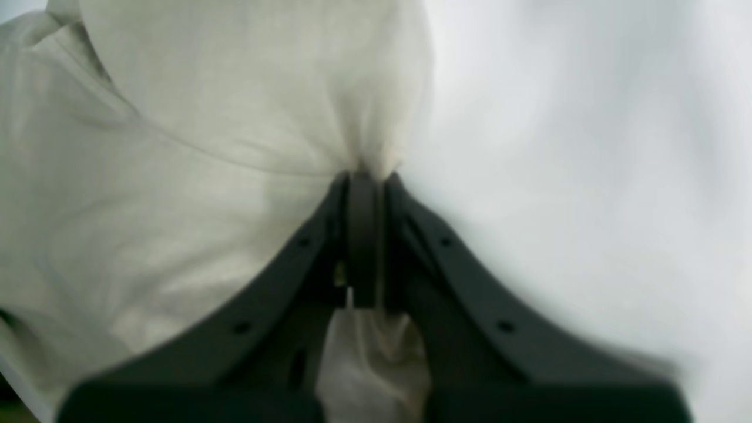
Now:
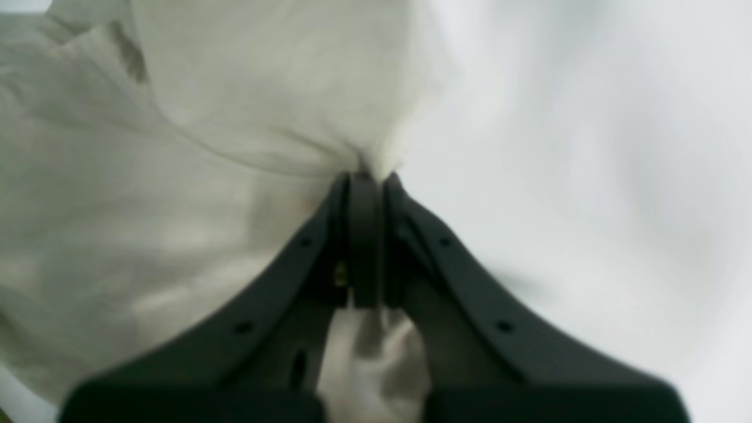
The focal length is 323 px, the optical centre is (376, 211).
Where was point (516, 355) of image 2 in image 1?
on the gripper
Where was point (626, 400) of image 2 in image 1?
on the gripper
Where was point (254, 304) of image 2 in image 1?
on the gripper
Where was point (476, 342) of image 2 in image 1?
on the gripper
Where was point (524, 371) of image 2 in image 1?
on the gripper
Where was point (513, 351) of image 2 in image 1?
on the gripper
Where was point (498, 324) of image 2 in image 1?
on the gripper
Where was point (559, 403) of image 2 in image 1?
on the gripper
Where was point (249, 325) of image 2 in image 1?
on the gripper
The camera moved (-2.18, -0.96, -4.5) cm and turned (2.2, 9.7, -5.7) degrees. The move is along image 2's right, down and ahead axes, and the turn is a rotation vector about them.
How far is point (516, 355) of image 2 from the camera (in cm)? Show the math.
In image 1: it moves with the camera, so can't triangulate
Depth: about 5.2 cm
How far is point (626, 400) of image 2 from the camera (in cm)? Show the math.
In image 1: it moves with the camera, so can't triangulate
Depth: about 4.0 cm
